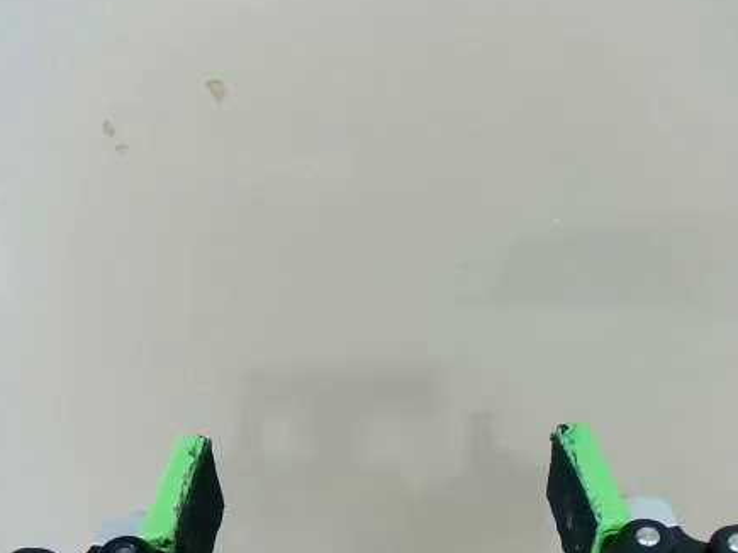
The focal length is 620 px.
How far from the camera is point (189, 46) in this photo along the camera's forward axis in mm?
281

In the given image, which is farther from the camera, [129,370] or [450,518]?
[129,370]

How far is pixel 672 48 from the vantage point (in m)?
0.246

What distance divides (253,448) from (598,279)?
0.161 m

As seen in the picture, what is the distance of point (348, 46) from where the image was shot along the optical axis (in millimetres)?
268

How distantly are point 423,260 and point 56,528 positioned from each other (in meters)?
0.222

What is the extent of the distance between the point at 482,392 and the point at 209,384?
4.58 inches

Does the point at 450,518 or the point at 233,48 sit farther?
the point at 233,48

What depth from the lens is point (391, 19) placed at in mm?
267

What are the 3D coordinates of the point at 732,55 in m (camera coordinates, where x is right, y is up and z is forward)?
(0.169, 0.106, 0.241)

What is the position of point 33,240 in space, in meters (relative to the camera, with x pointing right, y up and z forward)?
(-0.171, 0.019, 0.282)

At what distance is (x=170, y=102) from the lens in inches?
10.96

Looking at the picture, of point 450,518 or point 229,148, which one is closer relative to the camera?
point 450,518

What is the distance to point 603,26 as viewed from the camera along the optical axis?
0.826ft

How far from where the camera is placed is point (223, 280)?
263 millimetres

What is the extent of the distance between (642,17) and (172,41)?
22.8 centimetres

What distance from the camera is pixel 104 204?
10.91 inches

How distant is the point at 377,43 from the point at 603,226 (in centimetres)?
12.9

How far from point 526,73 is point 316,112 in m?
0.094

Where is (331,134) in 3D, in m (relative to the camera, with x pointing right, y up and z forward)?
(-0.017, 0.062, 0.264)

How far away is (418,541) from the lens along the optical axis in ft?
0.778
